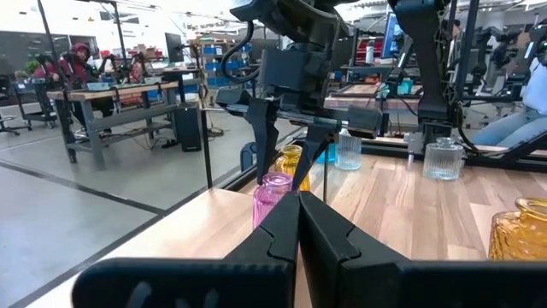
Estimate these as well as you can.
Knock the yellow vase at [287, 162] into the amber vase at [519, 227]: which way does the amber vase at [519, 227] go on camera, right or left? right
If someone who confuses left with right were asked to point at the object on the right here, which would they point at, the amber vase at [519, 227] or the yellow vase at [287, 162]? the yellow vase
